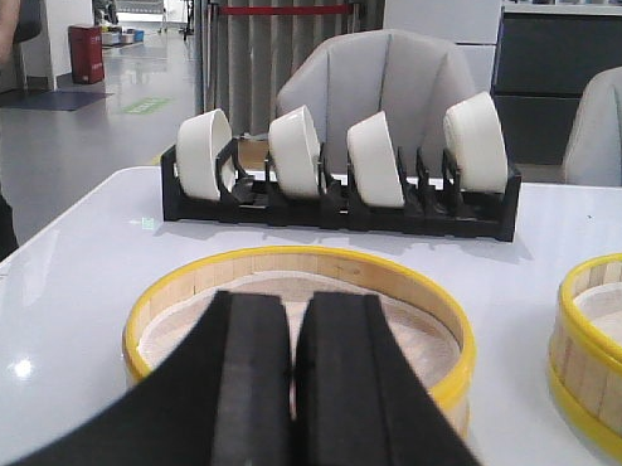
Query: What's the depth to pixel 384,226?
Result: Approximately 714 millimetres.
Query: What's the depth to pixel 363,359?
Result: Approximately 96 millimetres.
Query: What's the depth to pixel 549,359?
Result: Approximately 462 millimetres.
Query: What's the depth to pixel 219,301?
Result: Approximately 111 millimetres.
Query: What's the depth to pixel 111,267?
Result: Approximately 610 millimetres.
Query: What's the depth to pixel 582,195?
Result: Approximately 871 millimetres.
